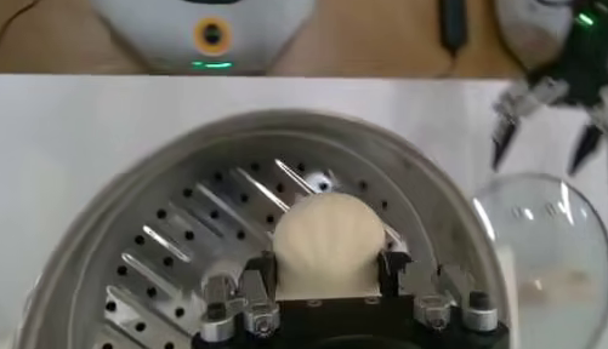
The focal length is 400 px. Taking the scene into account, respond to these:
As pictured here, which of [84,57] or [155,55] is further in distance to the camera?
[84,57]

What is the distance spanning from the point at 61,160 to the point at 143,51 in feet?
2.153

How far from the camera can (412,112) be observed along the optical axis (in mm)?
503

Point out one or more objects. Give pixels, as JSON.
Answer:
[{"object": "bun", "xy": [327, 241]}]

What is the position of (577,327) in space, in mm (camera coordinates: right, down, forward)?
(381, 214, 549)

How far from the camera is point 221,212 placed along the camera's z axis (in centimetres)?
29.0

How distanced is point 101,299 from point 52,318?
0.155 ft

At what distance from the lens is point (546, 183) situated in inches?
21.25

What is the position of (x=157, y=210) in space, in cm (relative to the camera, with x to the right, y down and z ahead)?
(-10.2, 2.5, 27.7)

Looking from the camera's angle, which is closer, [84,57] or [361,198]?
[361,198]

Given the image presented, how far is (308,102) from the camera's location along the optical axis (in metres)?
0.465

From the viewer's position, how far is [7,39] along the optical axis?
105.3cm

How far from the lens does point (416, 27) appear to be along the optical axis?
4.625 feet

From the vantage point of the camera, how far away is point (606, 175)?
573mm

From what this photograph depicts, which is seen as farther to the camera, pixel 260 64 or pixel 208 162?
pixel 260 64

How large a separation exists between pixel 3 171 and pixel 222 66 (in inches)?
27.81

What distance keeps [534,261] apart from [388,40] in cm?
102.7

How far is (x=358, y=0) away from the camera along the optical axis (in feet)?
4.426
